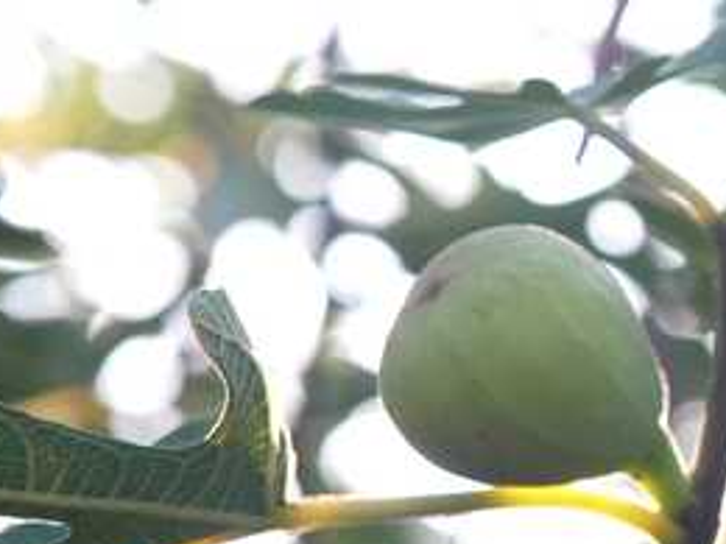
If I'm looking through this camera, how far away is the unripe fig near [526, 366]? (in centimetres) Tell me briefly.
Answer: The depth of the unripe fig near [526, 366] is 54 centimetres.
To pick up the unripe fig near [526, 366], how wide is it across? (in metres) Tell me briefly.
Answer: In reality, the unripe fig near [526, 366] is 0.04 metres wide.
